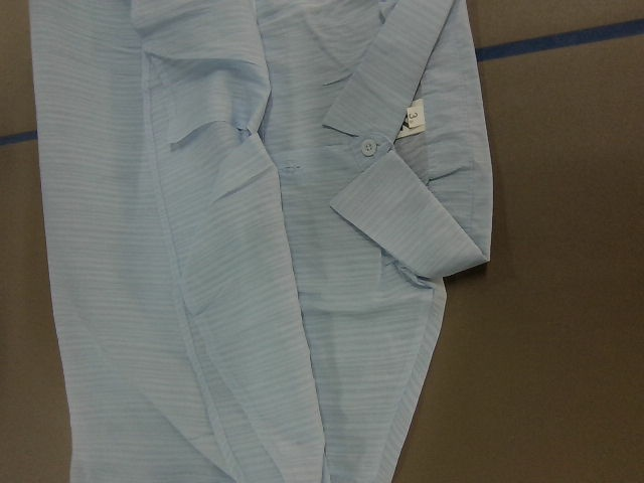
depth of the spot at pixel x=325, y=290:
0.358 meters.
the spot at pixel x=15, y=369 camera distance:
0.471 meters.
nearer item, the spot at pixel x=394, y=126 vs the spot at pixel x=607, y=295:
The spot at pixel x=607, y=295.
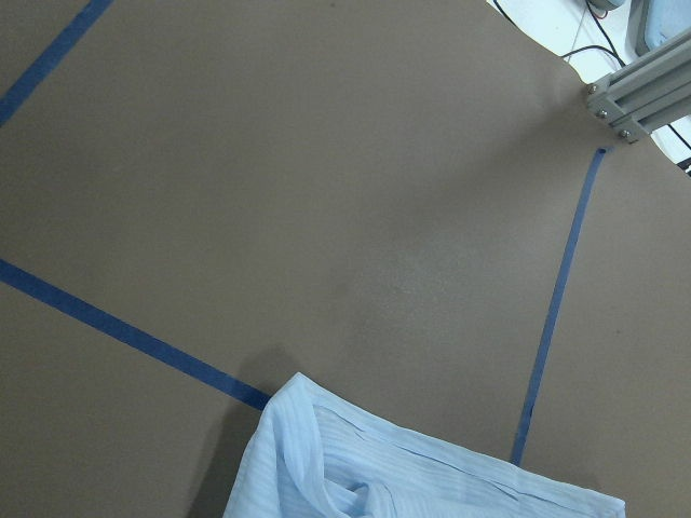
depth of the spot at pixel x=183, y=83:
0.326 meters.
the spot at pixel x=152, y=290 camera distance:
0.291 meters.
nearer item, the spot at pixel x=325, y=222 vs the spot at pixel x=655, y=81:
The spot at pixel x=325, y=222.
